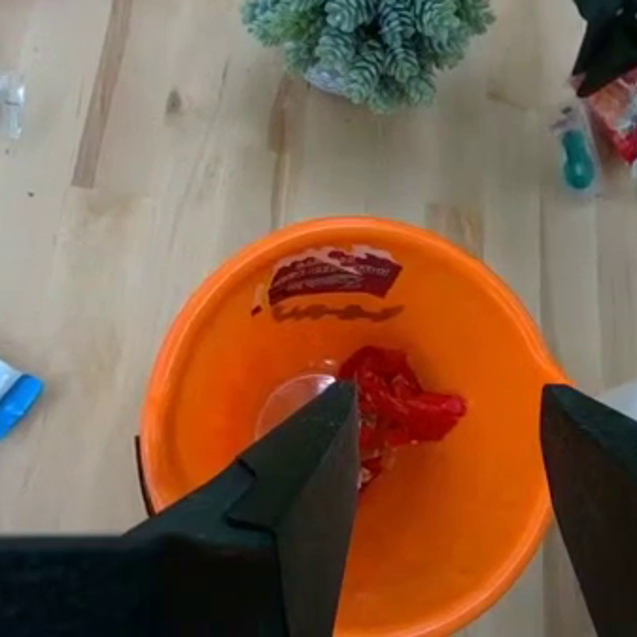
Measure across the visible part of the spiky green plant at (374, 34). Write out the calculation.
Physical span: about 13.1 cm
Opposite edges: (252, 34), (482, 34)
Span in the image = 482 - 252 = 230 px
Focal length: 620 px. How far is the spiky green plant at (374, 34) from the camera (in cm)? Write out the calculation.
Depth = focal length * physical span / span in the image = 620 * 13.1 / 230 = 35.3 cm
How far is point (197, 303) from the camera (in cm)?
23.0
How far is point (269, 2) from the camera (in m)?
0.33
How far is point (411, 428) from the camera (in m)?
0.33
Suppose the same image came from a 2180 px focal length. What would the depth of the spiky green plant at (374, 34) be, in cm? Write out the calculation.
Depth = focal length * physical span / span in the image = 2180 * 13.1 / 230 = 124.2 cm
